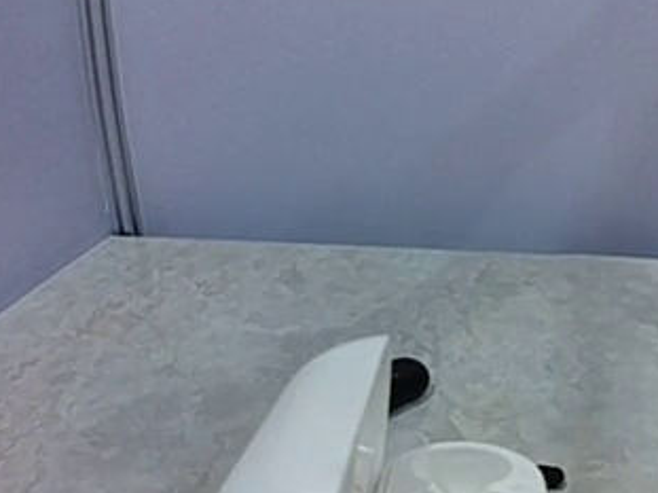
**What's the z-distance of the spot at (470,394) from the camera? Measure in cm.**
about 52.5cm

**camera to the spot at (235,185) distance pls
Measure in cm.**
about 92.8cm

**For this image, is the spot at (28,87) less than 120cm away from the camera?**
yes

**camera to the spot at (407,212) distance pls
Measure in cm.**
about 85.8cm

**Range to the spot at (238,295)? Measure in cm.**
about 72.9cm

**Could you estimate how far the spot at (248,111) is from the camera? Measure in cm.**
about 88.2cm

